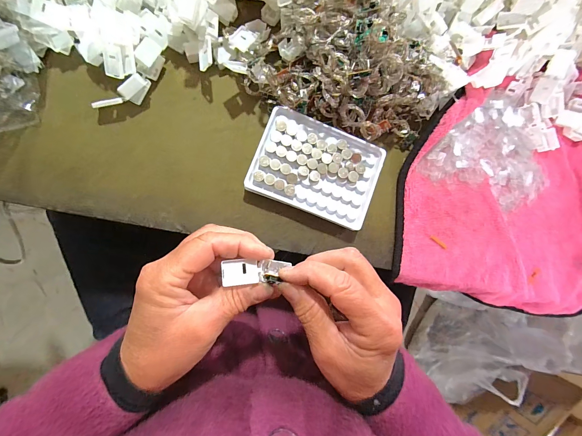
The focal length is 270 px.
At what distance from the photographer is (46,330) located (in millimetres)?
907

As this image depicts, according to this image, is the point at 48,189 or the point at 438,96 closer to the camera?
the point at 48,189

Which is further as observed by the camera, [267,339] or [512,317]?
[512,317]

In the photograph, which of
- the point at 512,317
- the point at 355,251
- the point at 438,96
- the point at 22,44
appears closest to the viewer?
the point at 355,251

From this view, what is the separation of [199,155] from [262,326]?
0.739ft

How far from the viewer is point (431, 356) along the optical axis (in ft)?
3.144

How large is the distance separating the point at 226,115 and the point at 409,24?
23.7 centimetres

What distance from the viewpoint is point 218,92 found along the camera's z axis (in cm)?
29.4

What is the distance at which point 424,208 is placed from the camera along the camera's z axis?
316 mm

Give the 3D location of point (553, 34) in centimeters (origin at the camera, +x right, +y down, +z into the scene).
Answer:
(27.2, -19.0, 28.4)

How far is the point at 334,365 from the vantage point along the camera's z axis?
20.0 centimetres

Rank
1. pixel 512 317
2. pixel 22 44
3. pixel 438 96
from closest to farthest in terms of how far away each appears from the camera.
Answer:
pixel 22 44 < pixel 438 96 < pixel 512 317

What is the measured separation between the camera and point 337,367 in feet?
0.654

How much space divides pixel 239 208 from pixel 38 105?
21.3 cm

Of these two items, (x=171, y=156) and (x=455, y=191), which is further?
(x=455, y=191)

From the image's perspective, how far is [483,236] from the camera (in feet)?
1.059

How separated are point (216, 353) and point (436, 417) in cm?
22.5

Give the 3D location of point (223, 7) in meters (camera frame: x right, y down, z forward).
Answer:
(-0.066, -0.208, 0.271)

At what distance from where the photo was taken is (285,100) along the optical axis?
28.2 cm

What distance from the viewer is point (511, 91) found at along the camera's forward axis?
32.8cm

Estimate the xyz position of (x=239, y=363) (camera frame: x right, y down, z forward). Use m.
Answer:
(-0.059, 0.165, 0.312)

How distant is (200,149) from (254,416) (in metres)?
0.243

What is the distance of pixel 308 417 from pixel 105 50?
14.41 inches
